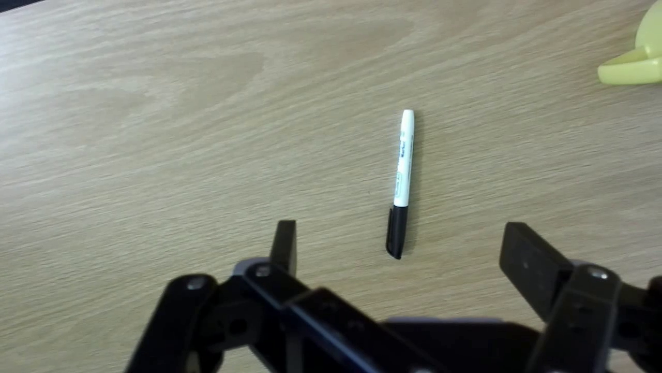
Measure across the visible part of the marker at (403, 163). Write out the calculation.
True size ≈ 13.7 cm
Opposite edges: (393, 257), (409, 109)
Size in pixels = √((409 - 393)² + (257 - 109)²) = 149 px
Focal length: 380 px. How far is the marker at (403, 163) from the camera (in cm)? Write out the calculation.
Distance = focal length × true size / size in pixels = 380 × 13.7 / 149 = 34.9 cm
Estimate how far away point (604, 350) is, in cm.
7.7
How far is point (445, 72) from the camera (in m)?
0.33
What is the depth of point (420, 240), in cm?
36.9
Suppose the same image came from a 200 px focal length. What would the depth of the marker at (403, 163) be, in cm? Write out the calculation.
Distance = focal length × true size / size in pixels = 200 × 13.7 / 149 = 18.4 cm
